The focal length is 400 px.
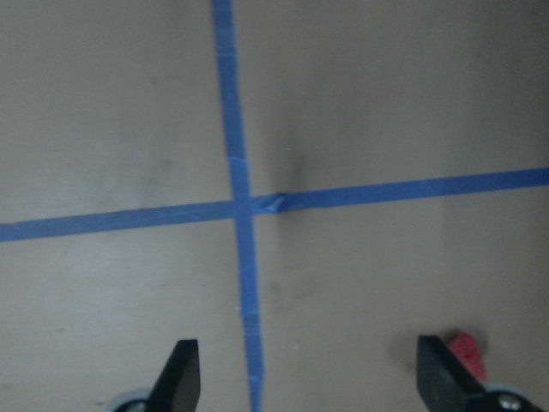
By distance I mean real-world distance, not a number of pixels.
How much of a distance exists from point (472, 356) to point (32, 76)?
0.881 ft

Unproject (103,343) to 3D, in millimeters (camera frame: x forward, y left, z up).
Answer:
(222, 96, -76)

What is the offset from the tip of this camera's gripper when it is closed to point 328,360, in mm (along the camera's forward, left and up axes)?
(71, -19, -31)

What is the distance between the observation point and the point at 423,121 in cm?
20.3

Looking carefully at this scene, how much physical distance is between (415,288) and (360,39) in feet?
0.446

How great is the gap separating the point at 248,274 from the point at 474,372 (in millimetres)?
134

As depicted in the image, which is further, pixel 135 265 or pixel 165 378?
pixel 135 265

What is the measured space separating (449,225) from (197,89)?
0.492ft

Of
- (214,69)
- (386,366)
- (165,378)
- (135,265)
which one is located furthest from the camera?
(386,366)

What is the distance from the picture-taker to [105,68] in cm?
19.0

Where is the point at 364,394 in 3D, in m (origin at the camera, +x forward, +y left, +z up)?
(0.237, -0.053, -0.112)

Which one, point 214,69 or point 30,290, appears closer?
point 214,69

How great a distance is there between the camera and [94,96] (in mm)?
193

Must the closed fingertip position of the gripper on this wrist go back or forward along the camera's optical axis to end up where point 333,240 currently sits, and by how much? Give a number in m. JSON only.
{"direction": "forward", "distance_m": 0.055}

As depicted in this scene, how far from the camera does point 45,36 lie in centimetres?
18.6

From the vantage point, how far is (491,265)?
22.3 cm

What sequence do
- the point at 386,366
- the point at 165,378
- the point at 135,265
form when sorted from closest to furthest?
the point at 165,378 < the point at 135,265 < the point at 386,366

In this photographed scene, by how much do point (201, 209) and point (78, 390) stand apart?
130 millimetres

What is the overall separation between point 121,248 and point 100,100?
7.6cm

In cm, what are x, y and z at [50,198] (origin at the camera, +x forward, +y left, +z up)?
(20.3, 11.5, 0.4)

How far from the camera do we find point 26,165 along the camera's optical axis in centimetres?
19.9

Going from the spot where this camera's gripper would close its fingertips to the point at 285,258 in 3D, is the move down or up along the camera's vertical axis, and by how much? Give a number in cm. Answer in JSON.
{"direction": "up", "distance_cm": 3.0}

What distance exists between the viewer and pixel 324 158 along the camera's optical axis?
0.205 metres

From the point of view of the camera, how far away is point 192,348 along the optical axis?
0.458ft

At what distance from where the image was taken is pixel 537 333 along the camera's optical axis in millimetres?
233

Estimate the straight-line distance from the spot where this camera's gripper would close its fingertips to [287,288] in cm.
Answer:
6.1
